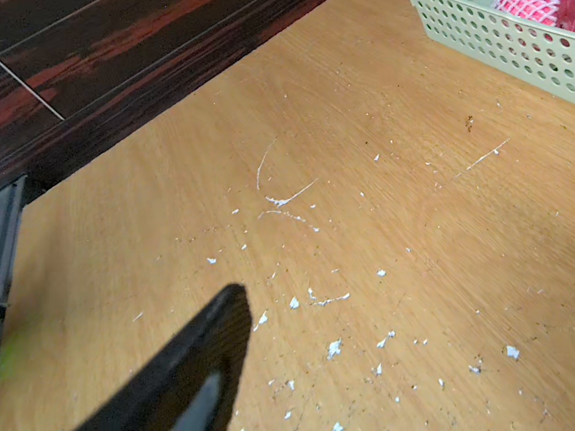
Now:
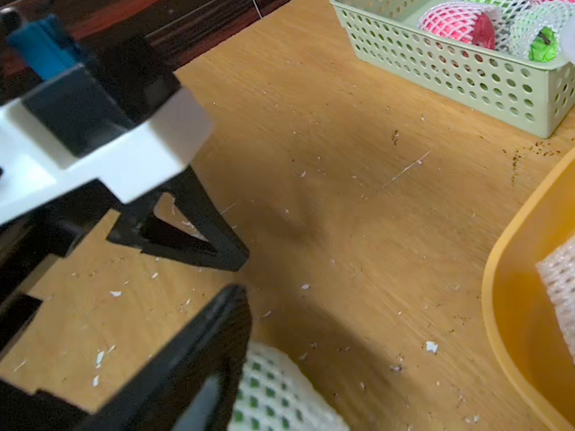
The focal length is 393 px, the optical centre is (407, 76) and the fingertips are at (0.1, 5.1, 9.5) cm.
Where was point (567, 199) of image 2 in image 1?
out of view
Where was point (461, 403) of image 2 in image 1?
[546, 417]
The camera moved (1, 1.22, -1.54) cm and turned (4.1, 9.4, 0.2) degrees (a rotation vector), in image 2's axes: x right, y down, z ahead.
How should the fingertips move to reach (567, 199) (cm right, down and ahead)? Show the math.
In image 1: out of view, so can't triangulate
Depth ≈ 24.9 cm
Right of the camera ≈ 10.1 cm
Down from the camera ≈ 7.3 cm
Offset = (right, down, depth) - fingertips = (10.1, 7.3, 24.9) - (0.1, 5.1, 9.5) = (10.0, 2.2, 15.4) cm
If I closed now, would that point be between the fingertips? no
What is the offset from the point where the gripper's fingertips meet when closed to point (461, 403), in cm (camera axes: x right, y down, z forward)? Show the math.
In image 1: (546, 417)
Lens distortion: small
With the camera's turn undone = (546, 417) rotated by (-4.1, -9.4, -0.2) degrees = (485, 452)
Parallax in y = 452 - 403 = 49 px
Pixels from centre = 452 - 76 = 376 px
Depth = (focal length × move down - pixels from centre × move ahead) / parallax = (393 × 1.22 - 376 × (-1.54)) / 49 = (479.46 - (-579.04)) / 49 = 1058.5 / 49 = 21.6 cm
Right of the camera ≈ 2.9 cm
Down from the camera ≈ 16.8 cm
Offset = (right, down, depth) - fingertips = (2.9, 16.8, 21.6) - (0.1, 5.1, 9.5) = (2.8, 11.7, 12.1) cm
If I closed now, would that point be between the fingertips? no
